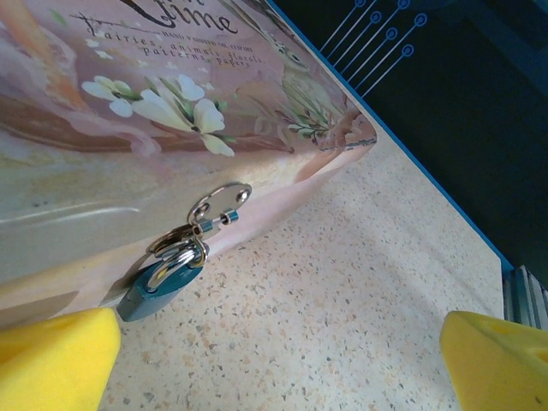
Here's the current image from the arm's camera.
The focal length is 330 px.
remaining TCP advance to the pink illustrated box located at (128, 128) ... 7 millimetres.
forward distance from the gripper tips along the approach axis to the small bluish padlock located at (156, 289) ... 13 millimetres.
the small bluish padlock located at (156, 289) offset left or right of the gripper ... Left 39 millimetres.
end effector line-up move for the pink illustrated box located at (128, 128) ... Left 34 millimetres, then up 54 millimetres.
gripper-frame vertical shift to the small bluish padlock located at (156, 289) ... Up 1 millimetre.
